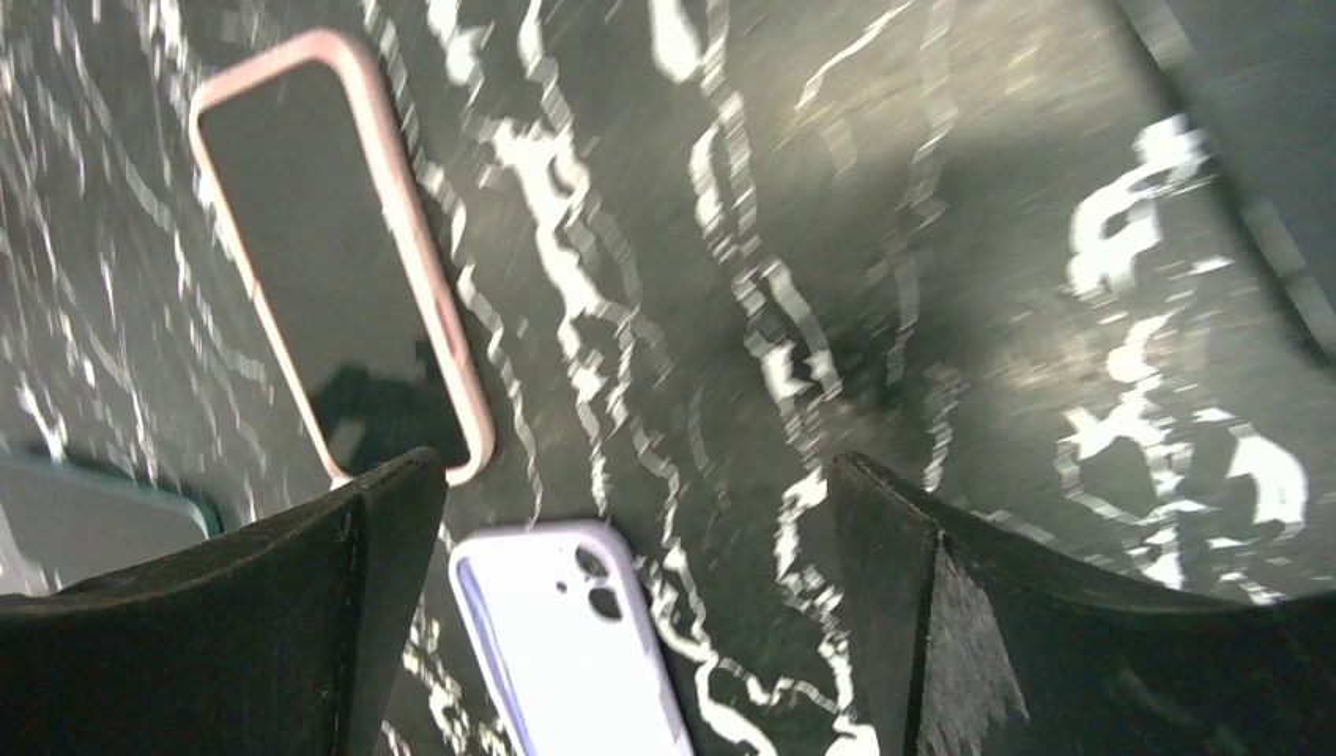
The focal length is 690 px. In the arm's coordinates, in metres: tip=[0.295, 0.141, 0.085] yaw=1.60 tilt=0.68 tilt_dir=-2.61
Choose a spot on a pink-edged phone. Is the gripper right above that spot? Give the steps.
Pink-edged phone: at (293, 133)
Going straight down, the gripper lands at: (724, 379)
Error right in the picture ≈ -0.144 m
Error up in the picture ≈ 0.076 m
Picture right, in the arm's axes = (cos(yaw), sin(yaw)) = (cos(1.60), sin(1.60)) = (-0.029, 1.000)
Picture up, in the arm's axes = (-sin(yaw), cos(yaw)) = (-1.000, -0.029)
Move = error right * picture right + error up * picture up = -0.144 * (-0.029, 1.000) + 0.076 * (-1.000, -0.029) = (-0.072, -0.146) m
Target = tip + move = (0.295, 0.141) + (-0.072, -0.146) = (0.223, -0.005) m
Distance to move = sqrt((-0.072)^2 + (-0.146)^2) = 0.163 m
Lined up (within 0.02 m)? 0.163 >= 0.02, so no
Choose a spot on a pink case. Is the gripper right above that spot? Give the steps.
Pink case: at (322, 46)
Going straight down, the gripper lands at: (724, 379)
Error right in the picture ≈ -0.128 m
Error up in the picture ≈ 0.102 m
Picture right, in the arm's axes = (cos(yaw), sin(yaw)) = (cos(1.60), sin(1.60)) = (-0.029, 1.000)
Picture up, in the arm's axes = (-sin(yaw), cos(yaw)) = (-1.000, -0.029)
Move = error right * picture right + error up * picture up = -0.128 * (-0.029, 1.000) + 0.102 * (-1.000, -0.029) = (-0.098, -0.131) m
Target = tip + move = (0.295, 0.141) + (-0.098, -0.131) = (0.197, 0.010) m
Distance to move = sqrt((-0.098)^2 + (-0.131)^2) = 0.164 m
Lined up (within 0.02 m)? 0.164 >= 0.02, so no
